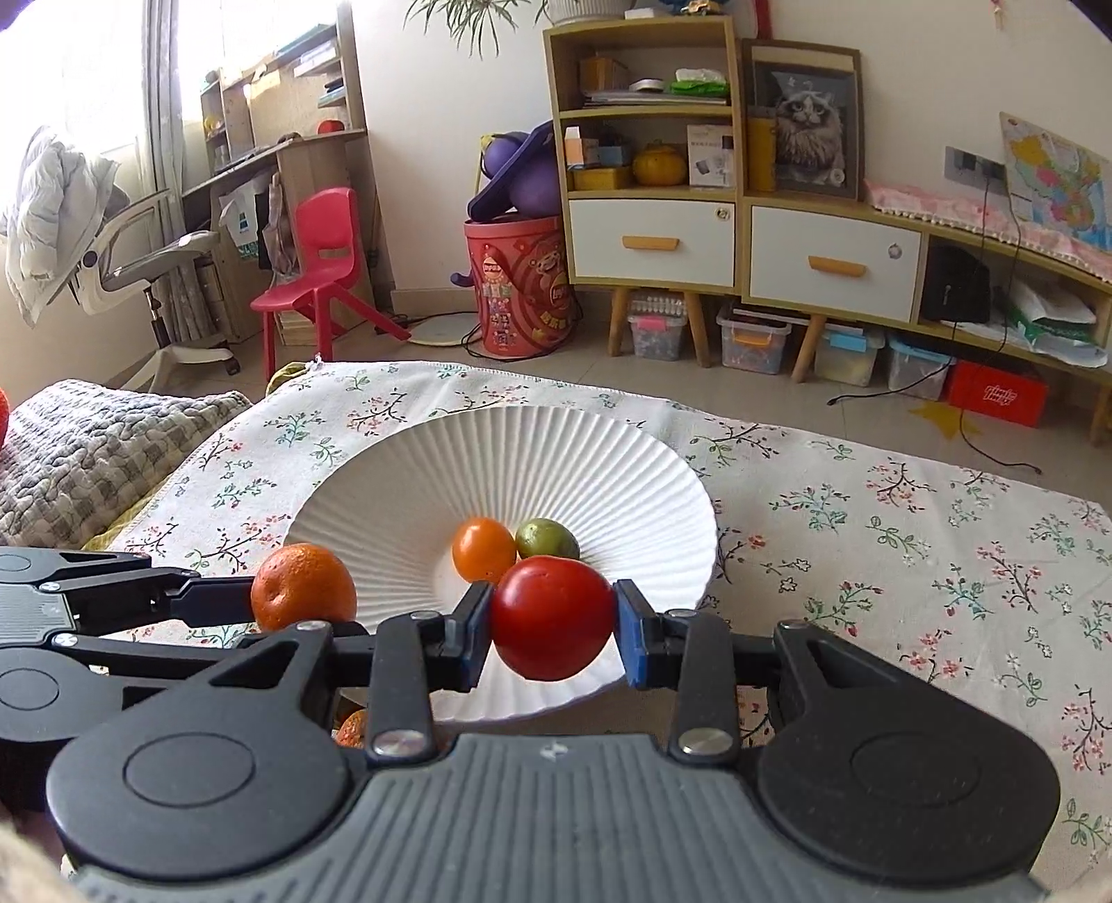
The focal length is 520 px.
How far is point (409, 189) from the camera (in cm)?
141.0
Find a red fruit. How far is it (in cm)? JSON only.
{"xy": [554, 609], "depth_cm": 11.9}
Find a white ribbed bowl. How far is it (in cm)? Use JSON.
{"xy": [639, 512], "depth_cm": 25.6}
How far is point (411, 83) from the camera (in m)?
1.184
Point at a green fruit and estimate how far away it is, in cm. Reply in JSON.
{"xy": [538, 537], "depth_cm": 24.1}
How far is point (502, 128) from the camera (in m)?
1.183
